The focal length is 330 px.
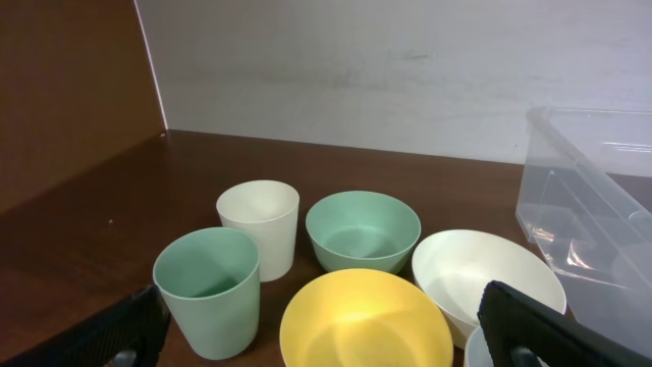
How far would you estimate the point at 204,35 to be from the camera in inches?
24.36

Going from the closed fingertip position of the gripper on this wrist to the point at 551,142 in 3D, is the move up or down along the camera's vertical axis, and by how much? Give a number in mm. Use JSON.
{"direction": "up", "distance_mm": 75}

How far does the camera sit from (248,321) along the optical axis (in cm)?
25.3

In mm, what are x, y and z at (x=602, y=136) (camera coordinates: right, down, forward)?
(329, -58, 391)

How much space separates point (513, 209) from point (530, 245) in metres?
0.078

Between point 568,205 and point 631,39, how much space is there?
1.128 feet

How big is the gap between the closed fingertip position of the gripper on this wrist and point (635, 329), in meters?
0.240

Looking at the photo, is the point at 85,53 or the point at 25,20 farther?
the point at 85,53

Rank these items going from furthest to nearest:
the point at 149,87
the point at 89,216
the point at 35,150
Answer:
1. the point at 149,87
2. the point at 35,150
3. the point at 89,216

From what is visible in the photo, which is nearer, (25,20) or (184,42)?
(25,20)

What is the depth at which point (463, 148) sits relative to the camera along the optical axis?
0.588 metres

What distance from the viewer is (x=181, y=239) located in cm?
26.2

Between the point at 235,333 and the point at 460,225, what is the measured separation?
0.983 ft

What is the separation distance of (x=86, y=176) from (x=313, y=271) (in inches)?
17.43

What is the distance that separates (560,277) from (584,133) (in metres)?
0.190

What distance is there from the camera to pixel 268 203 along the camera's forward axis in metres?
0.356

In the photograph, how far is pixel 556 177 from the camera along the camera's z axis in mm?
316

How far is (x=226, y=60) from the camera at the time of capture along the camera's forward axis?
0.630 metres

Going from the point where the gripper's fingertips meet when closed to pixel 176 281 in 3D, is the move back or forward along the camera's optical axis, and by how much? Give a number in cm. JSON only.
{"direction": "forward", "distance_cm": 16.4}

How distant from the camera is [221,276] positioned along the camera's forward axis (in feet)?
0.956

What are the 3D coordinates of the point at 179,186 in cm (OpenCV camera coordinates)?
(-22.9, 0.2, 51.3)

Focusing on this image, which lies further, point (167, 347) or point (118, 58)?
point (118, 58)

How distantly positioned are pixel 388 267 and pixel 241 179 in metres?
0.308

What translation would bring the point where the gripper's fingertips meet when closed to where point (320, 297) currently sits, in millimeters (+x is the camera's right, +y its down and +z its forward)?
(-5, 60, 179)

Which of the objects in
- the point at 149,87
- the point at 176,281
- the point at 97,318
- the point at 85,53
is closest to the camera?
the point at 97,318

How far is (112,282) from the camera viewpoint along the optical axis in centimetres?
33.7

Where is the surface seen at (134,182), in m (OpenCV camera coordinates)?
(-0.307, -0.003, 0.524)
